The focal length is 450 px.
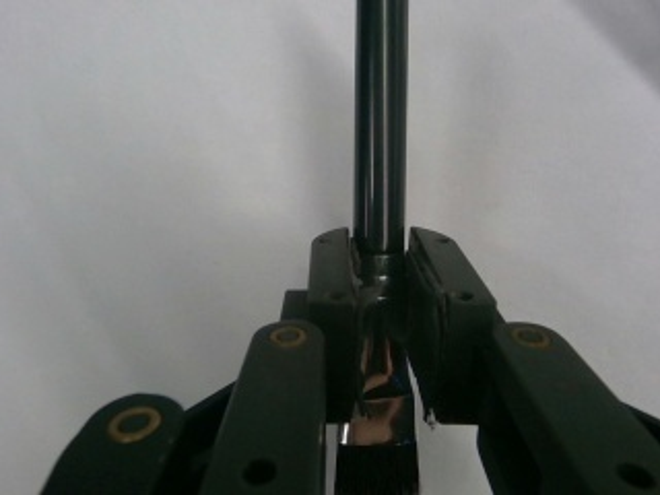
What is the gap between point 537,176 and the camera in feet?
0.452

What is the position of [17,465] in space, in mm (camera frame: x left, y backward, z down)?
(97, -140, 68)

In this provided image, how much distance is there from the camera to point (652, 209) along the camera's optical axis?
5.25 inches

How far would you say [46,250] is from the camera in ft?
0.491

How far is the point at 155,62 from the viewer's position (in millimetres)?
156

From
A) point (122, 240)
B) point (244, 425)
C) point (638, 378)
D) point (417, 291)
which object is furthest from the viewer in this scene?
point (122, 240)

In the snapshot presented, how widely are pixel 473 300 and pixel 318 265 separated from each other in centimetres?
3.0

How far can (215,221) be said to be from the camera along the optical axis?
0.478 feet

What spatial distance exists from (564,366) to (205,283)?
0.354 feet

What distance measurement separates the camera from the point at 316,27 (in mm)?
152

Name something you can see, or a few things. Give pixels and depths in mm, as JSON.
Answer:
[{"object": "shiny silver collar", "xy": [380, 421], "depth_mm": 87}]

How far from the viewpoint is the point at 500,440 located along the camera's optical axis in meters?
0.067

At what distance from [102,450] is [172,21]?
0.492 ft

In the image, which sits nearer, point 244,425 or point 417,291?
point 244,425

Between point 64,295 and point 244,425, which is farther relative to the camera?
point 64,295

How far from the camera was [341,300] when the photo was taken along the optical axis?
7.8cm

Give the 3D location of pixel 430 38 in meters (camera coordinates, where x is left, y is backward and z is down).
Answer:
(-0.033, -0.147, -0.069)

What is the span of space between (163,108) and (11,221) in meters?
0.065
